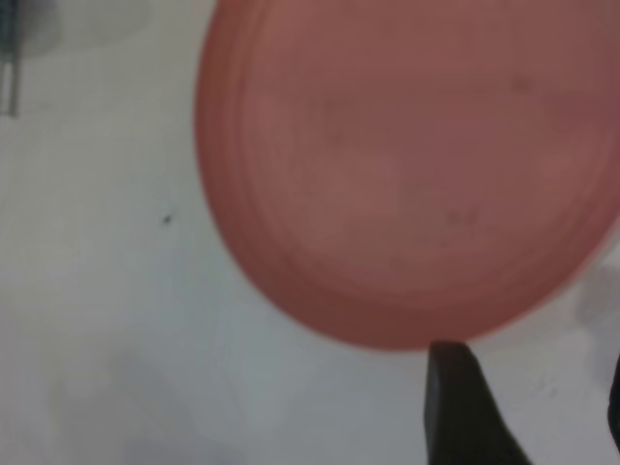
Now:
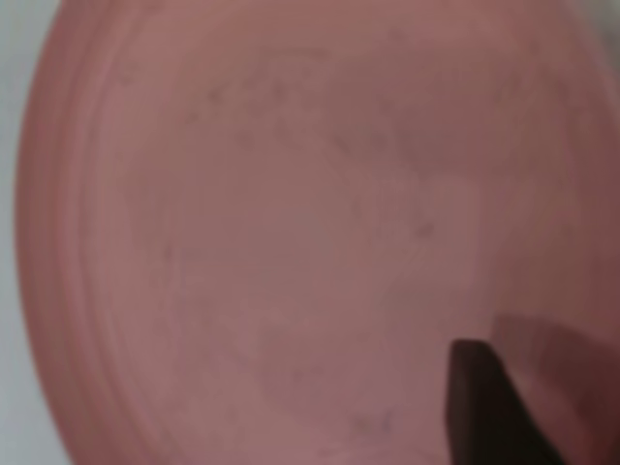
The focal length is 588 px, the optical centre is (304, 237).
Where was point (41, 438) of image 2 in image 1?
[161, 262]
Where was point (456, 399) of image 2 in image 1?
on the gripper
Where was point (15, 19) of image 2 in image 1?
out of view
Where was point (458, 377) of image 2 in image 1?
on the gripper
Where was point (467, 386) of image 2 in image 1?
on the gripper
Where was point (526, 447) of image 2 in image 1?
on the gripper
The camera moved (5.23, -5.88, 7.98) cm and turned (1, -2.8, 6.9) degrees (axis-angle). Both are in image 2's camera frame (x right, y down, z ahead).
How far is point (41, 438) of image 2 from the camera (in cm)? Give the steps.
Match in image 1: (161, 262)
Lens distortion: small
With the camera's turn undone = (161, 262) rotated by (-1, 2.8, -6.9) degrees = (195, 287)
Parallax in x = 195 − 41 = 154 px
Pixels from centre = 195 − 304 = -109 px
Depth = (focal length × move right − pixels from centre × move ahead) ÷ parallax = (588 × 5.23 − (-109) × 7.98) ÷ 154 = (3075.24 − (-869.82)) ÷ 154 = 3945.06 ÷ 154 = 25.6 cm
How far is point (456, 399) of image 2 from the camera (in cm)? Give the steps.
Match in image 1: it moves with the camera, so can't triangulate
Depth by eye ≈ 11.8 cm
